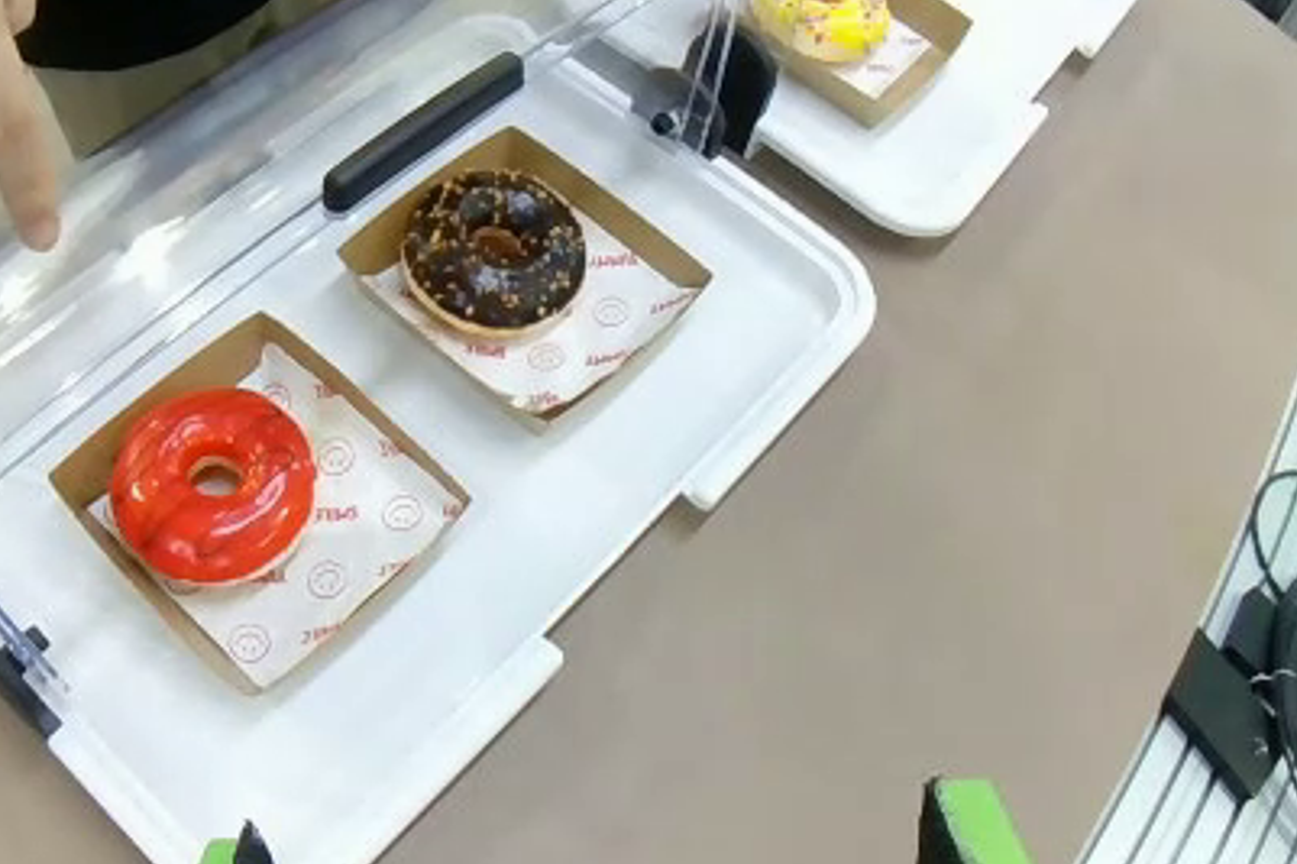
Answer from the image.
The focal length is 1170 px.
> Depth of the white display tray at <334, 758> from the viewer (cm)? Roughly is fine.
48 centimetres.
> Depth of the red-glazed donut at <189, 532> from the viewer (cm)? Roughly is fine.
48 centimetres.
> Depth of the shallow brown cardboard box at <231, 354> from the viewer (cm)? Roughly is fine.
54 centimetres.
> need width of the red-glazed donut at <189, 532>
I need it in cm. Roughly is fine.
9 centimetres.
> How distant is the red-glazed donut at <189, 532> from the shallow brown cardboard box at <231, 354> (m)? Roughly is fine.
0.10 metres.
